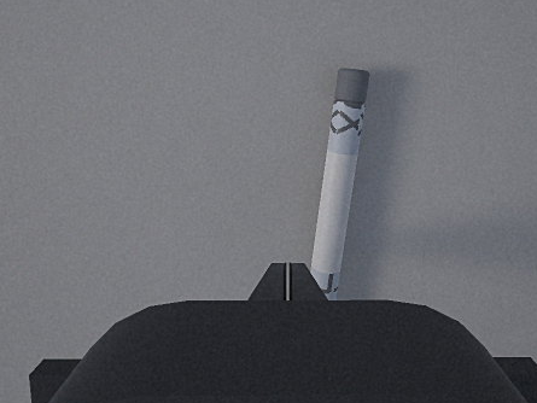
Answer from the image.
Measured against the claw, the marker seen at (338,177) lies right.
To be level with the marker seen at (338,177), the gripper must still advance 13 millimetres.
